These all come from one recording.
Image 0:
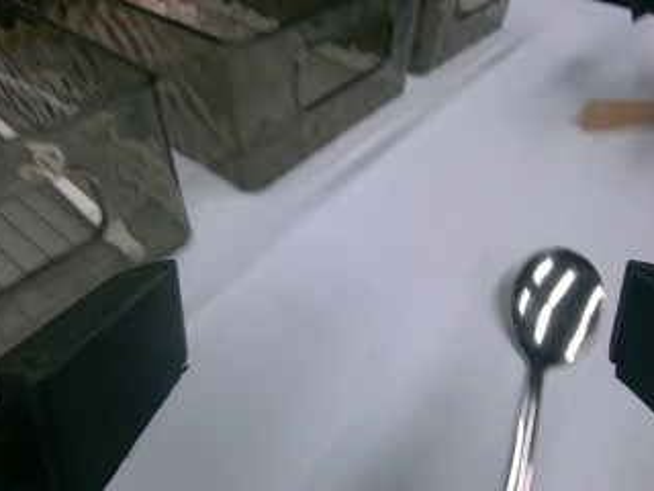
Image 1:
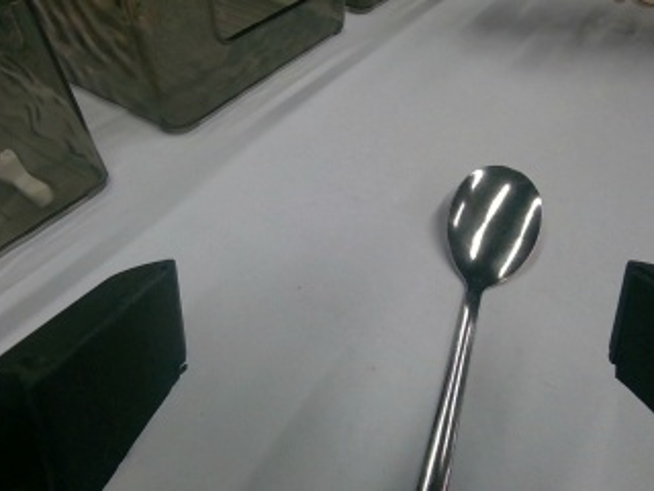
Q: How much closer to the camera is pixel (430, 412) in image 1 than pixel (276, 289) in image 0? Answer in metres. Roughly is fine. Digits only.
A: 0.06
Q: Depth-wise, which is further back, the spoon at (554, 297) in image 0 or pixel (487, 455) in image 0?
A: spoon at (554, 297) in image 0
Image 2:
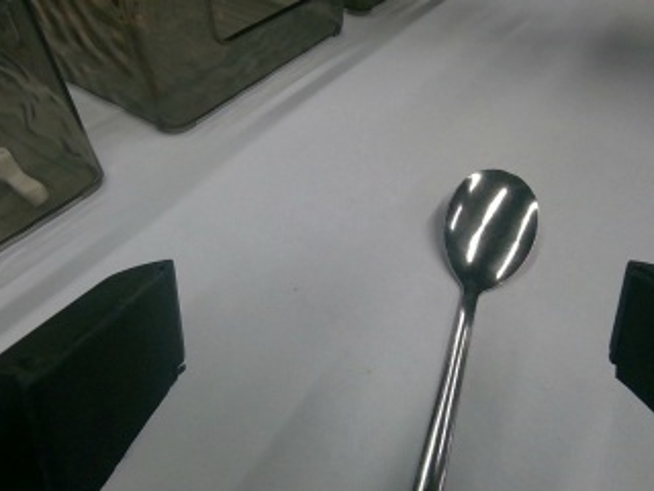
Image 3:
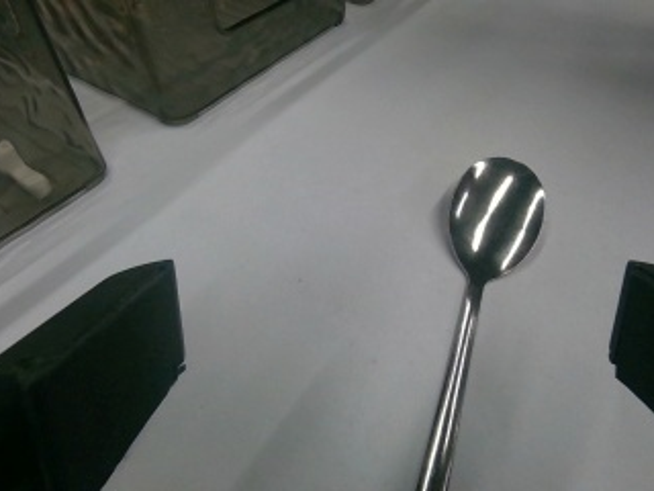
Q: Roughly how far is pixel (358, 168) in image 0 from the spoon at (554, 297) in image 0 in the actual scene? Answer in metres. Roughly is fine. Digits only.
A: 0.12
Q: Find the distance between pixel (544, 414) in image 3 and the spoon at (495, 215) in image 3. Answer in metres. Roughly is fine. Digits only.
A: 0.07
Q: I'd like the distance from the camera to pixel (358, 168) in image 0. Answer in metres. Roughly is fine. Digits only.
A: 0.25
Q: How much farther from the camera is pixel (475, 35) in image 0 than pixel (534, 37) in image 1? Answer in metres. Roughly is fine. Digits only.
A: 0.06
